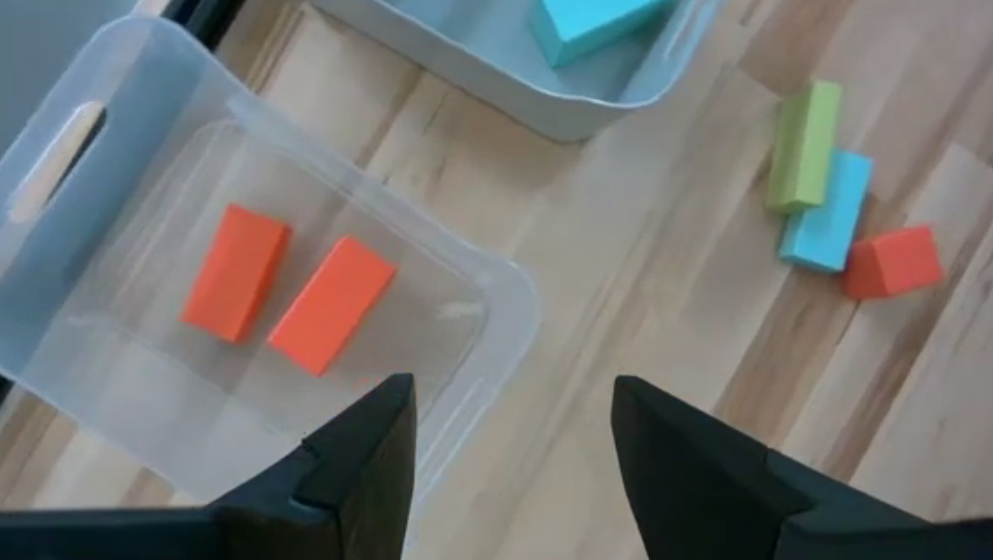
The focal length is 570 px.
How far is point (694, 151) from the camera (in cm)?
30.4
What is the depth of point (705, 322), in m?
0.303
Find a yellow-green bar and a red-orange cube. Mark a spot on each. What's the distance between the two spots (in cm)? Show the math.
Yellow-green bar: pixel (805, 146), depth: about 27.9 cm
Red-orange cube: pixel (894, 263), depth: about 28.0 cm
Gap in the image plane: about 7.4 cm
Depth gap = 28.0 - 27.9 = 0.1 cm
Straight-line distance = sqrt(gap in the image plane^2 + depth gap^2) = sqrt(7.4^2 + 0.1^2) = 7.4 cm
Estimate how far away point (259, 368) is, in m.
0.286
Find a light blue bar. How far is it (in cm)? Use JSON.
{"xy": [827, 210], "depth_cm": 29.3}
